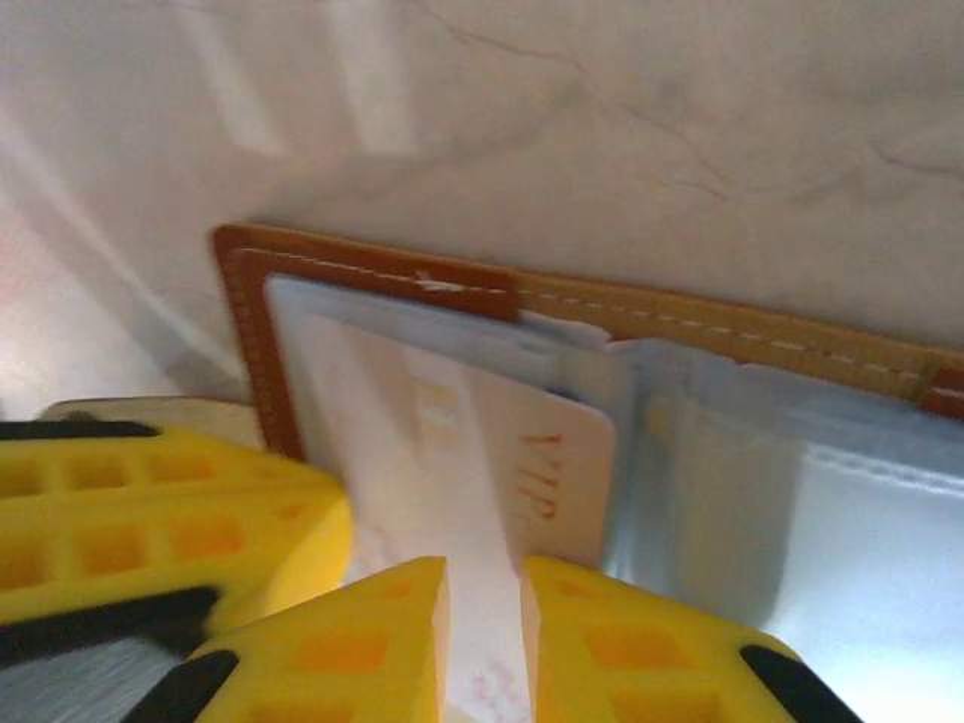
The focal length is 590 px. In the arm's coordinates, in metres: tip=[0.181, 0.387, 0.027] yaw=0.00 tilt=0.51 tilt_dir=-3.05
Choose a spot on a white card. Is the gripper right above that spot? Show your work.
White card: at (476, 467)
Where the gripper would land: (496, 569)
Gap right in the picture ≈ -0.003 m
Gap up in the picture ≈ 0.020 m
Picture right, in the arm's axes = (cos(yaw), sin(yaw)) = (cos(0.00), sin(0.00)) = (1.000, 0.000)
Picture up, in the arm's axes = (-sin(yaw), cos(yaw)) = (0.000, 1.000)
Move = gap right * picture right + gap up * picture up = -0.003 * (1.000, 0.000) + 0.020 * (0.000, 1.000) = (-0.003, 0.020) m
Goal = tip + move = (0.181, 0.387) + (-0.003, 0.020) = (0.178, 0.407) m
Length of the move = sqrt((-0.003)^2 + 0.020^2) = 0.02022 m
Lined up (within 0.02 m)? 0.02022 >= 0.02, so no
